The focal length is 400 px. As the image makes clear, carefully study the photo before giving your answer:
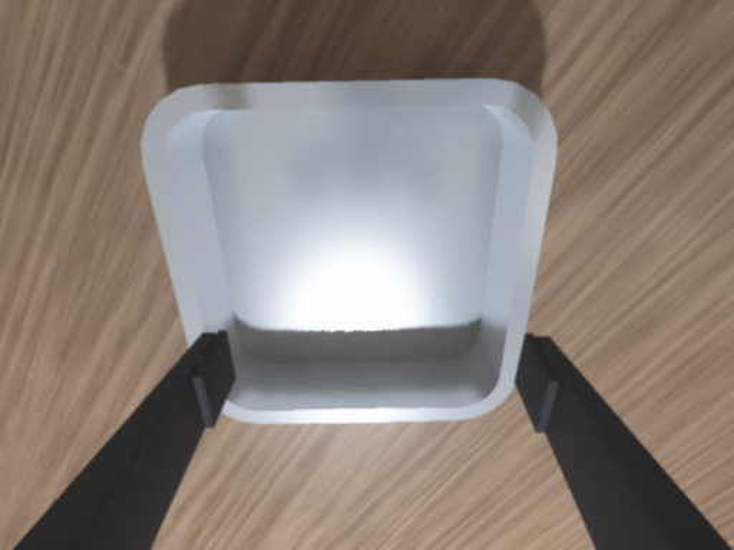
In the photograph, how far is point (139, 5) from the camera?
0.148 metres

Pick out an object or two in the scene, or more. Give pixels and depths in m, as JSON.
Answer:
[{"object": "tray", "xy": [354, 239], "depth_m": 0.184}]

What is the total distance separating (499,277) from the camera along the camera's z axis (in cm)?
17.3

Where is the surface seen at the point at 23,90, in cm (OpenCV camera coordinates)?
(-13.6, -7.3, 16.0)

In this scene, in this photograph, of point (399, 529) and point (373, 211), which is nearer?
point (373, 211)

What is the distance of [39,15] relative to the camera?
0.149 meters

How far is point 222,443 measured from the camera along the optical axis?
24.3 cm

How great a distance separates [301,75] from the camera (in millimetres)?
158

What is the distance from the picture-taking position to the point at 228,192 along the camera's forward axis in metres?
0.175

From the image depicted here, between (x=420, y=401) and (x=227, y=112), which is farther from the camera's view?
(x=420, y=401)

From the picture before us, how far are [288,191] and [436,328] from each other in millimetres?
99

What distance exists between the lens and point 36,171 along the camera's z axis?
0.173 meters

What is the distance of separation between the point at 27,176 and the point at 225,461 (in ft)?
0.609

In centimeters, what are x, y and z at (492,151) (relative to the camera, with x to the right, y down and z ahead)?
(5.2, -5.2, 16.8)

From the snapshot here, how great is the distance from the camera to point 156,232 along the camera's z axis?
18.5cm

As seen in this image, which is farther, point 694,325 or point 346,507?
point 346,507

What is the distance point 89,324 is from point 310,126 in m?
0.153

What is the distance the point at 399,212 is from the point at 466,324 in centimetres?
6.9
